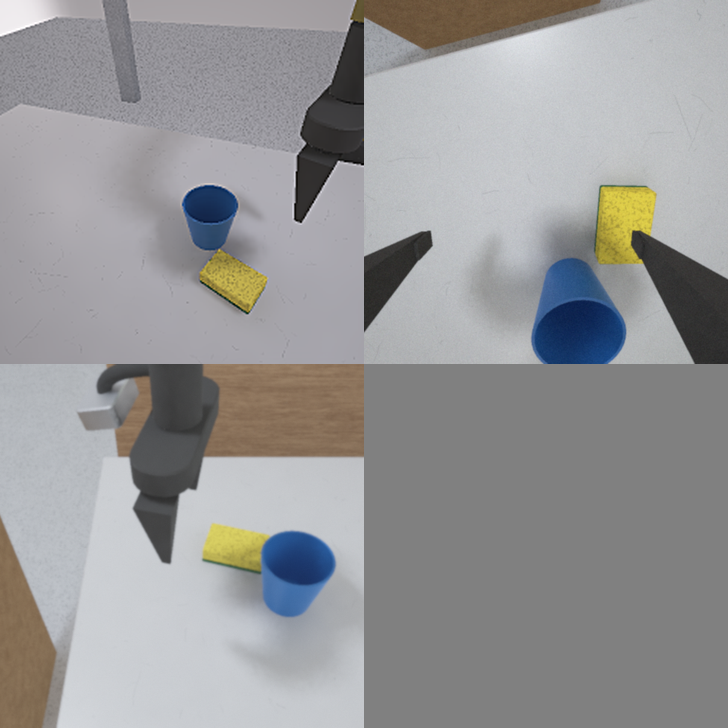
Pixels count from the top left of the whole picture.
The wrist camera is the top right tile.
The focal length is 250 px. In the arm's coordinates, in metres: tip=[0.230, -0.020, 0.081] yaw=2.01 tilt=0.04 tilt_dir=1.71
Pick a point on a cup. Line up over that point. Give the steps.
Cup: at (576, 320)
Spot straight below the gripper: (537, 174)
Error right in the picture ≈ 0.044 m
Error up in the picture ≈ -0.169 m
Picture right, in the arm's axes = (cos(yaw), sin(yaw)) = (cos(2.01), sin(2.01)) = (-0.425, 0.905)
Picture up, in the arm's axes = (-sin(yaw), cos(yaw)) = (-0.905, -0.425)
Move = error right · picture right + error up · picture up = 0.044 · (-0.425, 0.905) + (-0.169) · (-0.905, -0.425) = (0.134, 0.112) m
Target = tip + move = (0.230, -0.020) + (0.134, 0.112) = (0.364, 0.092) m
Distance to move = √(0.134² + 0.112²) = 0.175 m
Lined up already (within 0.02 m)? 0.175 ≥ 0.02, so no
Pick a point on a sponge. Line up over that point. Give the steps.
Sponge: at (621, 220)
Spot straight below the gripper: (537, 174)
Error right in the picture ≈ 0.088 m
Error up in the picture ≈ -0.045 m
Picture right, in the arm's axes = (cos(yaw), sin(yaw)) = (cos(2.01), sin(2.01)) = (-0.425, 0.905)
Picture up, in the arm's axes = (-sin(yaw), cos(yaw)) = (-0.905, -0.425)
Move = error right · picture right + error up · picture up = 0.088 · (-0.425, 0.905) + (-0.045) · (-0.905, -0.425) = (0.003, 0.099) m
Target = tip + move = (0.230, -0.020) + (0.003, 0.099) = (0.233, 0.079) m
Distance to move = √(0.003² + 0.099²) = 0.099 m
Lined up already (within 0.02 m)? 0.099 ≥ 0.02, so no
